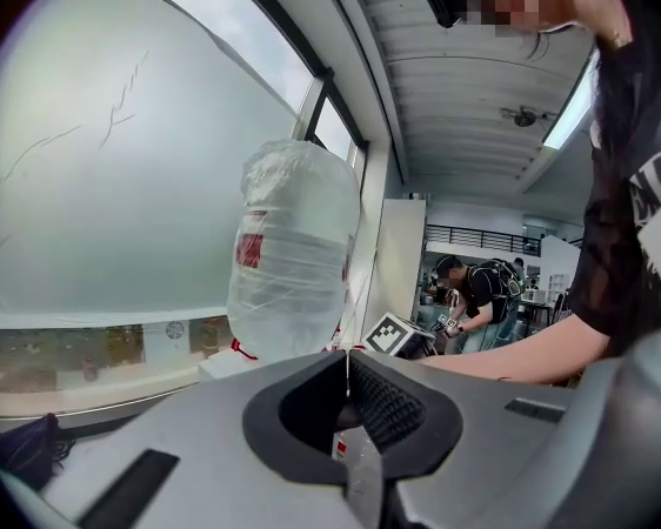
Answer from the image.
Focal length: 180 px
- Which is nearest the camera out of the surface at x=421, y=350 and the surface at x=252, y=329?
- the surface at x=421, y=350
- If you measured straight from the surface at x=238, y=263 to the surface at x=252, y=329 with a ruler, what would you get (inches)?
- 4.9 inches
- Find the depth of the surface at x=272, y=352. Answer in inches.
- 11.8 inches
- What distance is the surface at x=288, y=155 from the camera at (inches)?
- 11.5 inches
- What depth would a depth sensor at the camera report for the surface at x=443, y=126 (inches)?
- 59.3 inches
- Nearer to camera: the surface at x=478, y=167, or the surface at x=238, y=263?
- the surface at x=238, y=263
